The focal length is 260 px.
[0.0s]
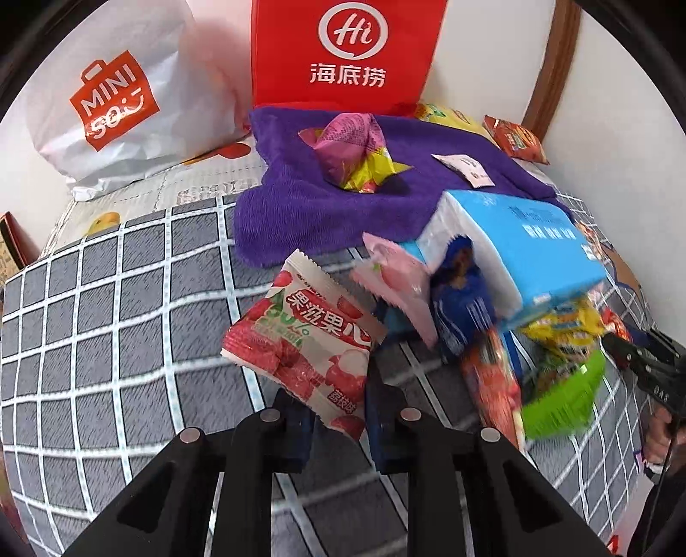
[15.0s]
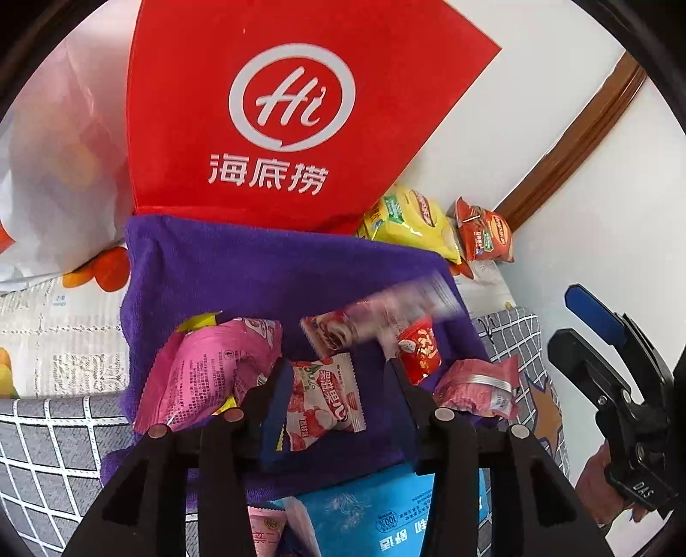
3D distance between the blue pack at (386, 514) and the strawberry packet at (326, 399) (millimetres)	93
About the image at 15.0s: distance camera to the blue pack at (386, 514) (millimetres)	121
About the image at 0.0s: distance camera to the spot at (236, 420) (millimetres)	109
